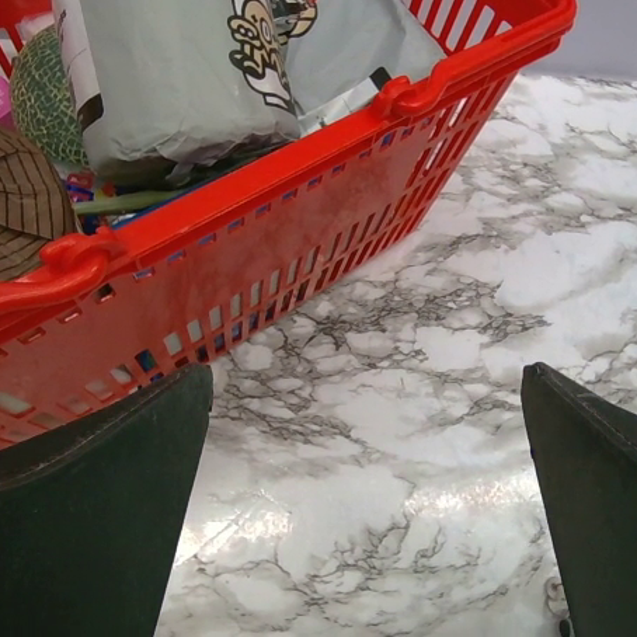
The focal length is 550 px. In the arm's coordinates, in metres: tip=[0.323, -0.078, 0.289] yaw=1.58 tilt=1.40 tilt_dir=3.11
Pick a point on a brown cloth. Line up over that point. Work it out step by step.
Brown cloth: at (2, 201)
Going straight down, the gripper lands at: (303, 525)
Gap right in the picture: about -0.136 m
Gap up in the picture: about 0.084 m
Picture right, in the arm's axes = (cos(yaw), sin(yaw)) = (cos(1.58), sin(1.58)) = (-0.009, 1.000)
Picture up, in the arm's axes = (-sin(yaw), cos(yaw)) = (-1.000, -0.009)
Move = gap right * picture right + gap up * picture up = -0.136 * (-0.009, 1.000) + 0.084 * (-1.000, -0.009) = (-0.083, -0.137) m
Goal = tip + move = (0.323, -0.078) + (-0.083, -0.137) = (0.240, -0.215) m
Length of the move = sqrt((-0.083)^2 + (-0.137)^2) = 0.160 m
Already lined up (within 0.02 m)? 0.160 >= 0.02, so no
